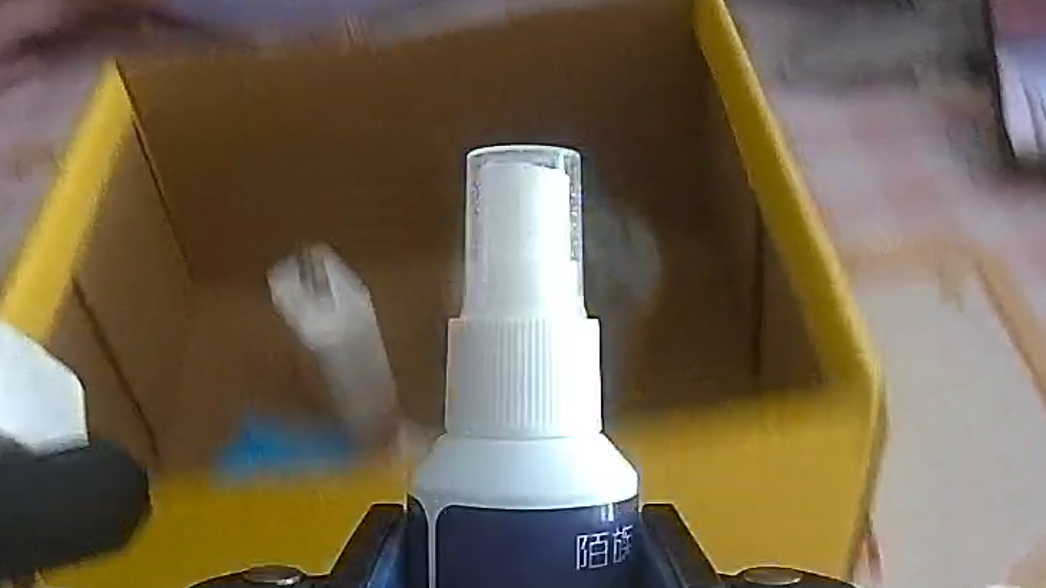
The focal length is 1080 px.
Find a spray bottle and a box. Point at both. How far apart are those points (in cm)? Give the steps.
Spray bottle: pixel (523, 514), depth ≈ 12.3 cm
Box: pixel (205, 166), depth ≈ 42.5 cm
Offset across the image ≈ 14.6 cm
Depth offset = 42.5 - 12.3 = 30.2 cm
Straight-line distance = √(offset across the image² + depth offset²) = √(14.6² + 30.2²) = 33.5 cm
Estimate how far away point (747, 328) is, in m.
0.37
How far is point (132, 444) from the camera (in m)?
0.37
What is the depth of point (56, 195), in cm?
33.4
